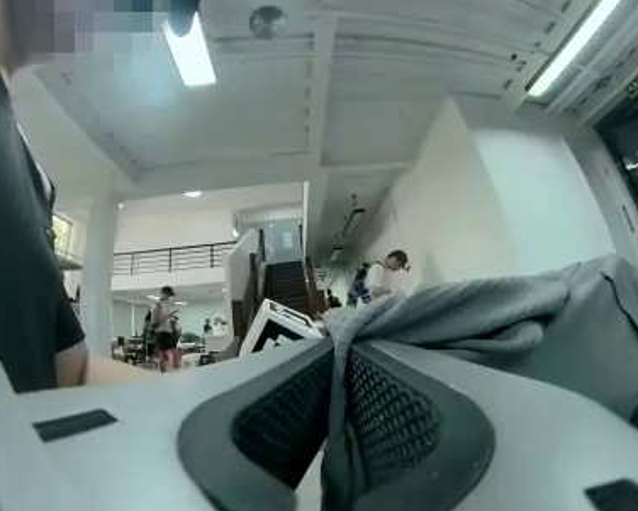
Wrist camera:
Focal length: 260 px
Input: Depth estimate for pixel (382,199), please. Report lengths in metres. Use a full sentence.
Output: The depth of pixel (382,199) is 4.311 m.
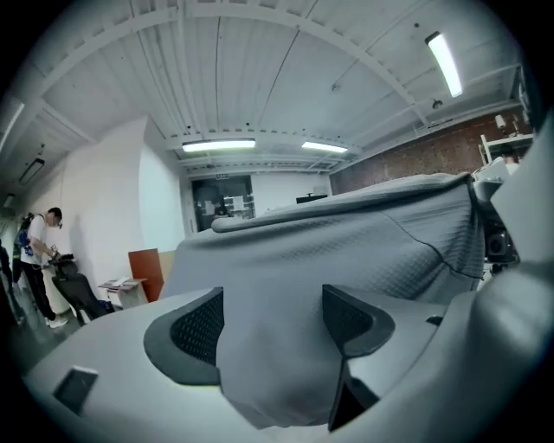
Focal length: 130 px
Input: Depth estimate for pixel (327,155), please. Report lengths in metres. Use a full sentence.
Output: The depth of pixel (327,155) is 3.542 m.
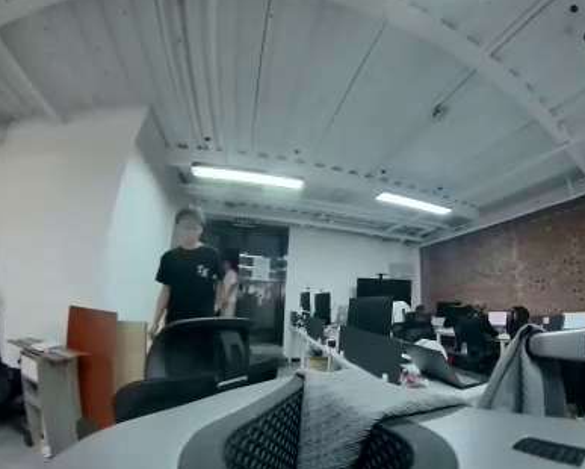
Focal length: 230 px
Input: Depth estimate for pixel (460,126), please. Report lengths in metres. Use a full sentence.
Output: The depth of pixel (460,126) is 1.927 m.
